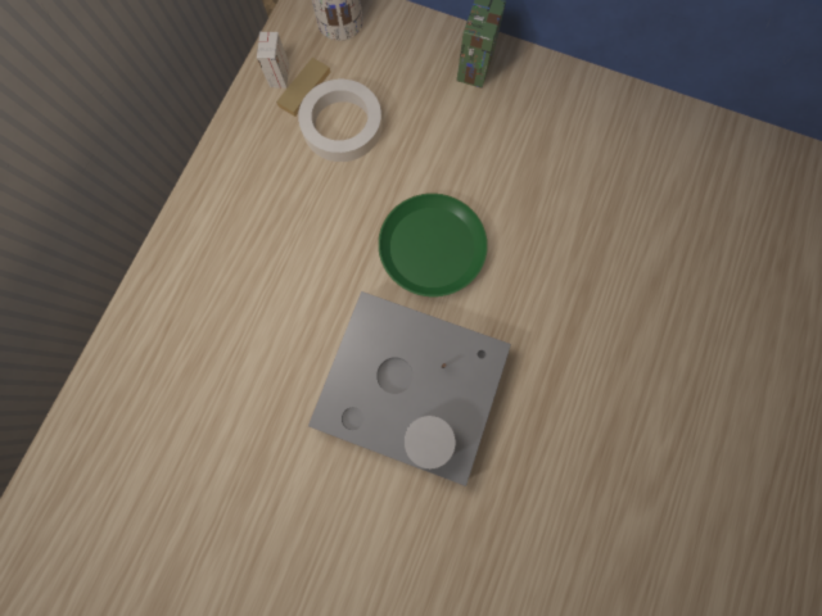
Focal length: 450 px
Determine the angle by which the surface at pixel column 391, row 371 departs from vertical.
around 90 deg
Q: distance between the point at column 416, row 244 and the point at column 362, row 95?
around 9 inches
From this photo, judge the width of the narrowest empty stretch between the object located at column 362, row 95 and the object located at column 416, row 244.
around 4 inches
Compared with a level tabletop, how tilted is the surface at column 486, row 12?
around 0 deg
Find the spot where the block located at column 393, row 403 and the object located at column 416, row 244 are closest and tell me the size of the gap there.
around 1 inch
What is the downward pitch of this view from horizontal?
around 78 deg
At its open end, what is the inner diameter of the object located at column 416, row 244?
around 5 inches
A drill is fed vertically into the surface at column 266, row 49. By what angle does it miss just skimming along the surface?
around 90 deg
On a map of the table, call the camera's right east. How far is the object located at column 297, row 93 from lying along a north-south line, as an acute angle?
around 33 deg
